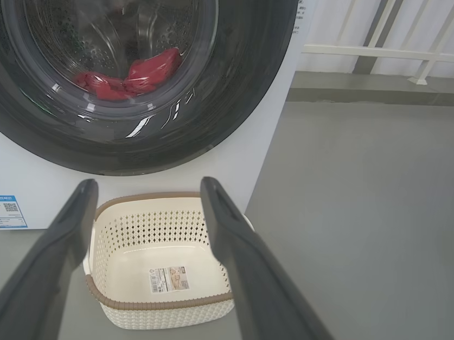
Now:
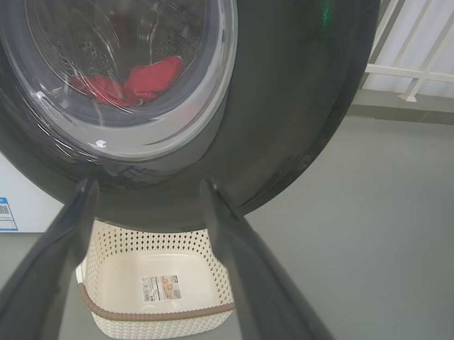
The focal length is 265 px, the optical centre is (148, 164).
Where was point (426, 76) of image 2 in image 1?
[436, 58]
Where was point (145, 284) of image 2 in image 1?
[152, 275]
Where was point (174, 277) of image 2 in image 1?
[182, 268]
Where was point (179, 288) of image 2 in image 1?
[186, 279]
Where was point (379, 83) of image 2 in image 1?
[388, 67]
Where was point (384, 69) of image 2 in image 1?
[392, 52]
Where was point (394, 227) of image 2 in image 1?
[405, 212]
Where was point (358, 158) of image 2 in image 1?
[367, 144]
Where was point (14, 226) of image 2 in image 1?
[24, 224]
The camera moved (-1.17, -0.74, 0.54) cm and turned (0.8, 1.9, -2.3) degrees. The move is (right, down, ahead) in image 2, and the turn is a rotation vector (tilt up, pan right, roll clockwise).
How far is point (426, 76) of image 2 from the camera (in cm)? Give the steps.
Match in image 1: (436, 58)
Lens distortion: too large to triangulate
Estimated depth ≈ 140.3 cm
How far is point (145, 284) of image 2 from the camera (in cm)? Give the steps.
Match in image 1: (152, 275)
Lens distortion: small
Corrected for the turn = (152, 275) rotated by (-0.8, -1.9, 2.3) degrees = (139, 279)
Disparity in x = 139 - 145 = -6 px, too small to triangulate
Estimated depth ≈ 57.9 cm
